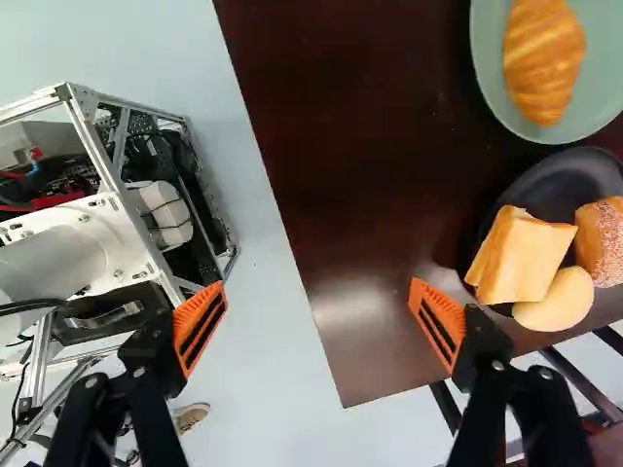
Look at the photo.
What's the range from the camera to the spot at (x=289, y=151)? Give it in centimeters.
24.5 centimeters
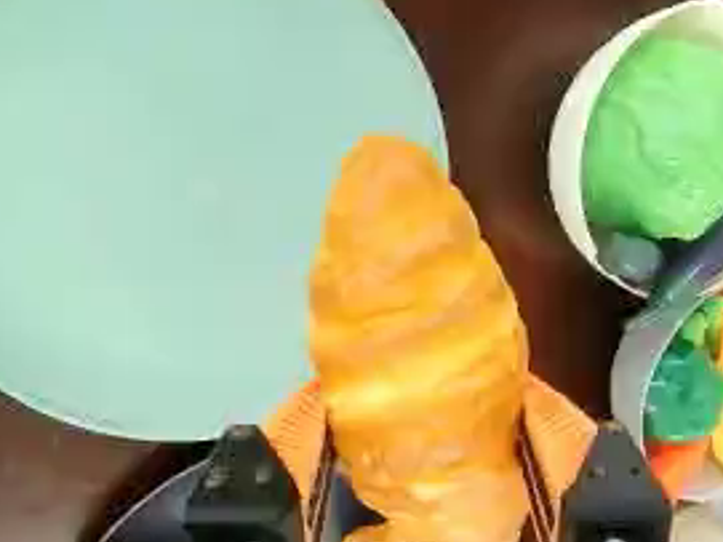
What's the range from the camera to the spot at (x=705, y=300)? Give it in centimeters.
37.0 centimeters
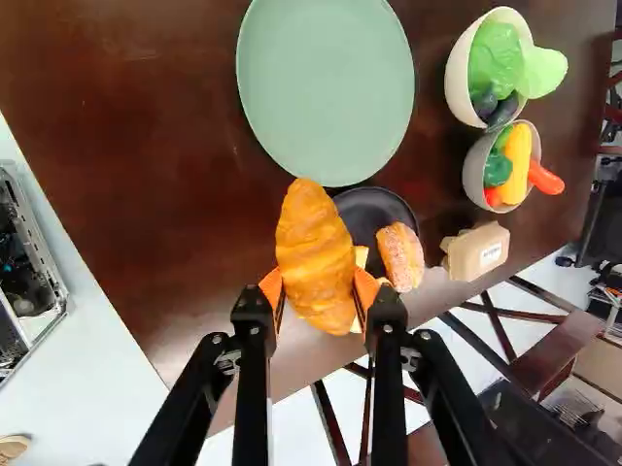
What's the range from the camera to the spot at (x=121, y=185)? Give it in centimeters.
25.9 centimeters
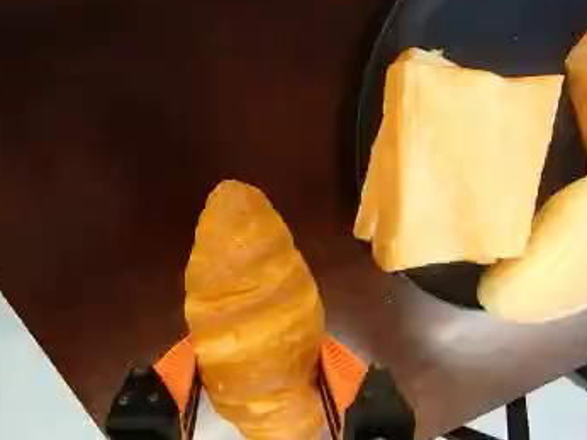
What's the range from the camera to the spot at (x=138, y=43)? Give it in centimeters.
23.0 centimeters
